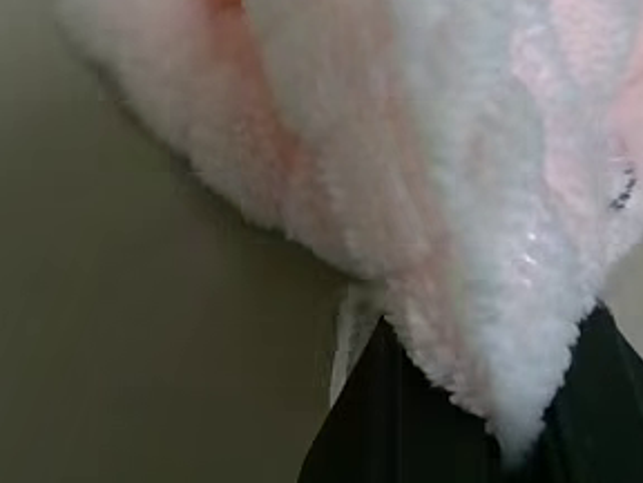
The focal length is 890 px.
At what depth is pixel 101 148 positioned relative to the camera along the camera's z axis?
11.4cm

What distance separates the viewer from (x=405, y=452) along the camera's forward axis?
6.3 centimetres

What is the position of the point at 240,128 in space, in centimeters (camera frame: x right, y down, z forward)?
(-1.0, -1.3, 10.5)

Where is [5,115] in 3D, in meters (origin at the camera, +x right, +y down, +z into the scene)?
(-0.041, -0.016, 0.116)

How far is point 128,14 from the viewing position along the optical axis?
115 mm

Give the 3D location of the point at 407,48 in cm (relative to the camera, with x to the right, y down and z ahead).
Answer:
(0.7, -1.5, 6.9)

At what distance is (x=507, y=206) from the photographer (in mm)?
68

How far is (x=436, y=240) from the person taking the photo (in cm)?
6.8

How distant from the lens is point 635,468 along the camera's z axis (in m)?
0.063

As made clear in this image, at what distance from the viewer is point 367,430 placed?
6.6cm

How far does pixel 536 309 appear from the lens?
67 mm

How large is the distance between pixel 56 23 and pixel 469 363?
8.1 cm

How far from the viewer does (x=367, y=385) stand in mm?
68
